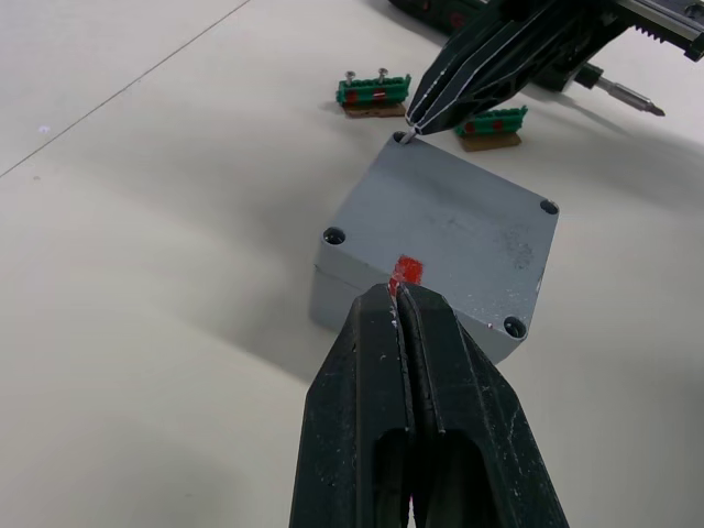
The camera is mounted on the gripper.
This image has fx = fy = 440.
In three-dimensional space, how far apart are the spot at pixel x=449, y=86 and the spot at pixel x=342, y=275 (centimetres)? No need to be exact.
approx 8 cm

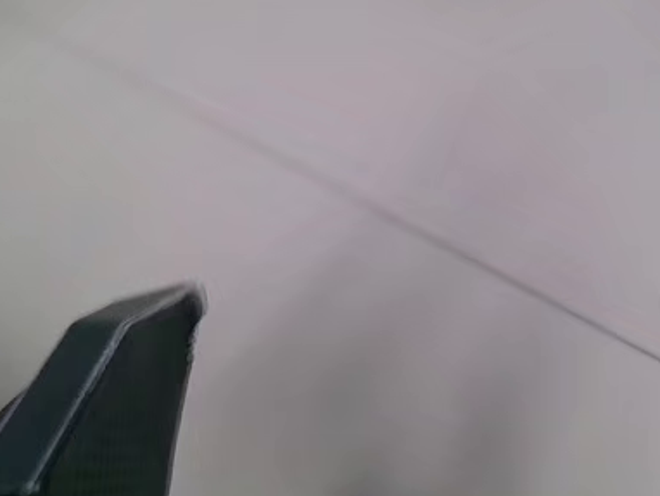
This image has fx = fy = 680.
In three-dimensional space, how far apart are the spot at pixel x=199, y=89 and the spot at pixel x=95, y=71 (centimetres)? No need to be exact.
approx 5 cm

